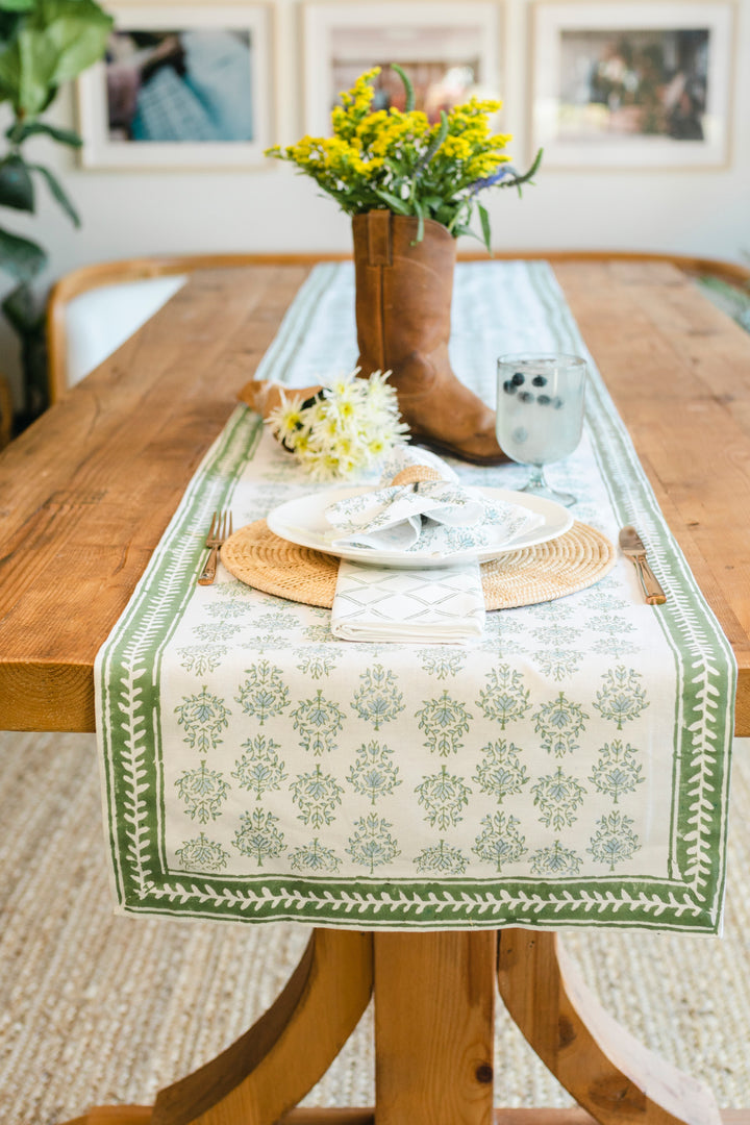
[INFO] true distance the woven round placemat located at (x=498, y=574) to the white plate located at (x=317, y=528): 0.19 m
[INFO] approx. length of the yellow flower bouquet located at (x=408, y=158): 0.30 m
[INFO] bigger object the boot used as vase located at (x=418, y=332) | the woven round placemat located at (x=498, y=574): the woven round placemat
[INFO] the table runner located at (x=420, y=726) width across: 0.52 m
